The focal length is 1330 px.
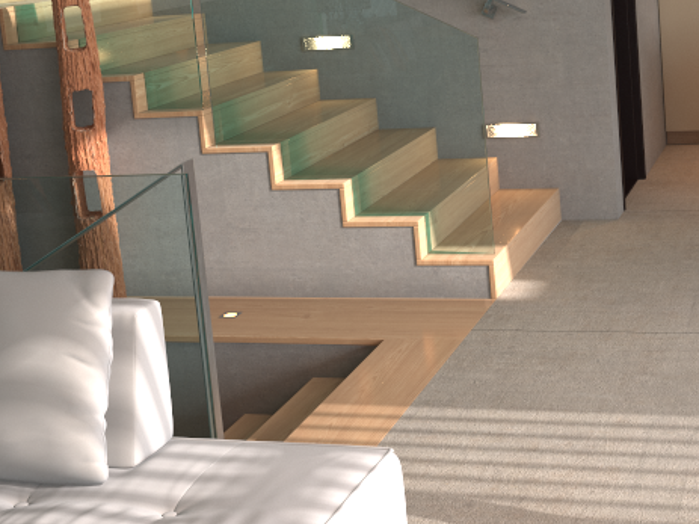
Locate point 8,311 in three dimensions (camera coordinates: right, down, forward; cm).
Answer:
(-81, 11, 325)

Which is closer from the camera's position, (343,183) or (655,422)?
(655,422)

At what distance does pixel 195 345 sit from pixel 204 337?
37 millimetres

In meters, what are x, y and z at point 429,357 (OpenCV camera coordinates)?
(0.30, 0.35, 5.07)

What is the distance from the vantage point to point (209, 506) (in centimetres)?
304

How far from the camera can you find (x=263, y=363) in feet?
18.2

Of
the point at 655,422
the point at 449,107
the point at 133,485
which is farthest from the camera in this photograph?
the point at 449,107

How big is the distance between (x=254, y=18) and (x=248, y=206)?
0.84m

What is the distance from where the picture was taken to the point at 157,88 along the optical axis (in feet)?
20.0

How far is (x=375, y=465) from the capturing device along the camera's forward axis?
10.4 ft

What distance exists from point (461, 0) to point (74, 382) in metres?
4.21

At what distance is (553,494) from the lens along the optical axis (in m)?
3.82

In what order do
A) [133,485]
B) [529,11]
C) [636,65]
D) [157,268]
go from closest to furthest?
1. [133,485]
2. [157,268]
3. [529,11]
4. [636,65]

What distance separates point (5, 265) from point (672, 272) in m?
3.03

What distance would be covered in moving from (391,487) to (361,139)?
2.82 meters

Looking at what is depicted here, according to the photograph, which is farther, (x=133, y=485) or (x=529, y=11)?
(x=529, y=11)

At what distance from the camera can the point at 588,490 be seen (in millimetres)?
3827

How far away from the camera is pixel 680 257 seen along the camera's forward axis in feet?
19.9

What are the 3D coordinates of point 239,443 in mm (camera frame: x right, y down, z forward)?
(-274, 448, 3421)

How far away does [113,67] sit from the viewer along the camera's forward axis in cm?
616

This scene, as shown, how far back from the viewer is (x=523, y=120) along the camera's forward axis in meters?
6.92

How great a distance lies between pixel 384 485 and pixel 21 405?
87 cm
